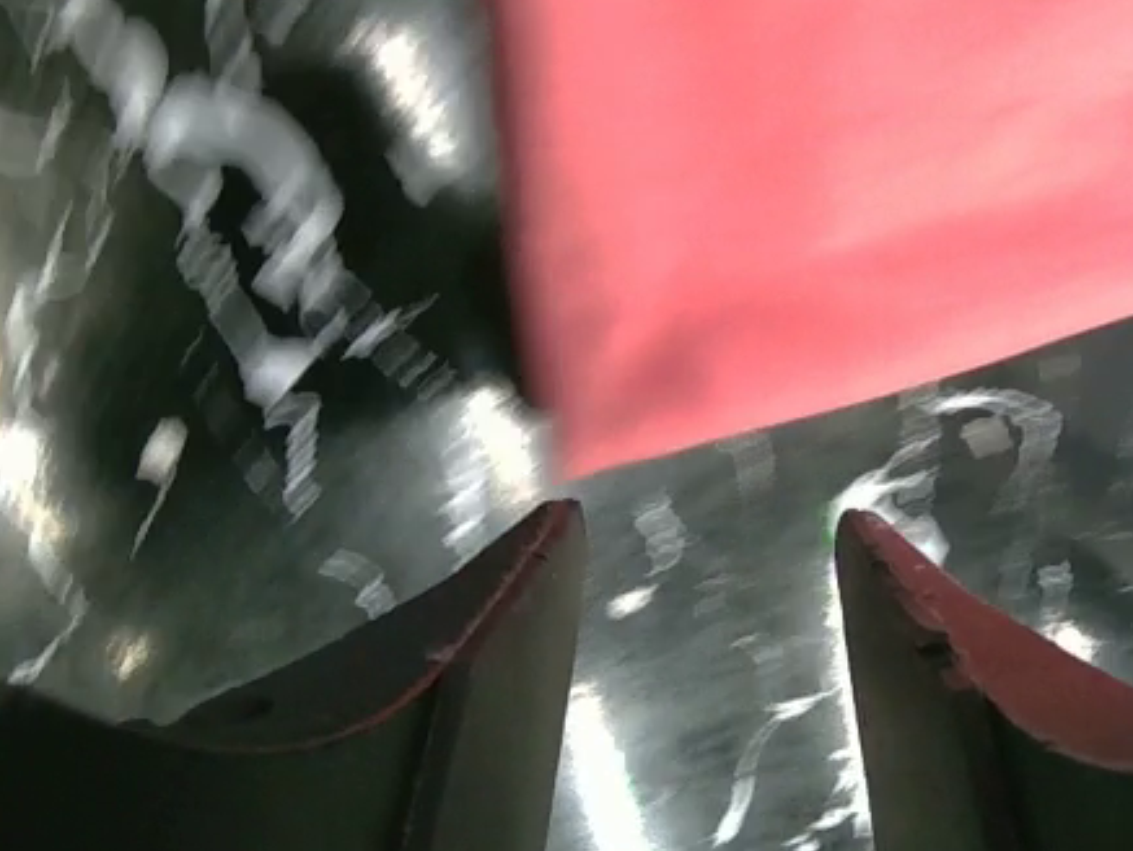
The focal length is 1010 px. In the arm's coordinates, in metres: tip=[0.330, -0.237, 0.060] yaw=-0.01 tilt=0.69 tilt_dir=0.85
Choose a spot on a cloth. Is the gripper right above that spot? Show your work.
Cloth: at (906, 84)
Spot straight below the gripper: (604, 442)
Gap right in the image ~ 0.045 m
Gap up in the image ~ 0.062 m
Image right, in the arm's axes = (cos(yaw), sin(yaw)) = (cos(-0.01), sin(-0.01)) = (1.000, -0.010)
Image up, in the arm's axes = (-sin(yaw), cos(yaw)) = (0.010, 1.000)
Move = gap right * image right + gap up * image up = 0.045 * (1.000, -0.010) + 0.062 * (0.010, 1.000) = (0.046, 0.062) m
Target = tip + move = (0.330, -0.237) + (0.046, 0.062) = (0.376, -0.175) m
Distance to move = sqrt(0.046**2 + 0.062**2) = 0.077 m
Lined up (within 0.02 m)? 0.077 >= 0.02, so no
